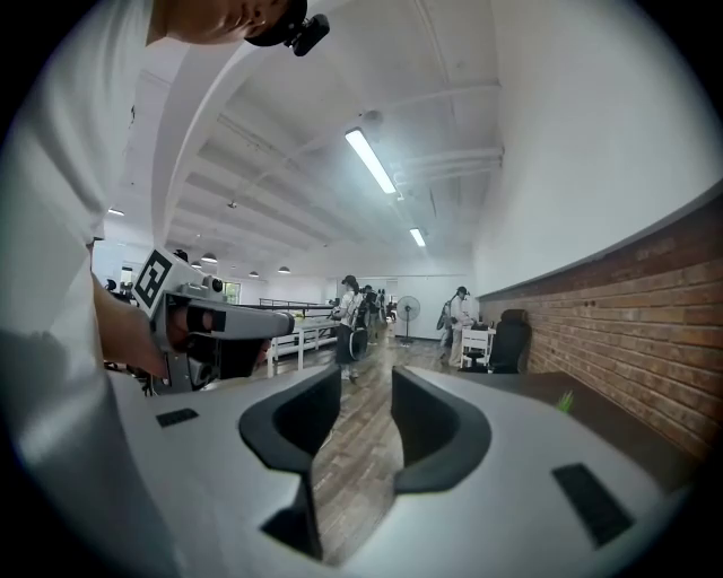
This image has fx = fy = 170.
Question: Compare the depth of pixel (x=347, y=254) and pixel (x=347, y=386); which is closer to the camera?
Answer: pixel (x=347, y=386)

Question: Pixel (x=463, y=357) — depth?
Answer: 2.13 meters

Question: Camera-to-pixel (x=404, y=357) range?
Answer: 3.65 meters

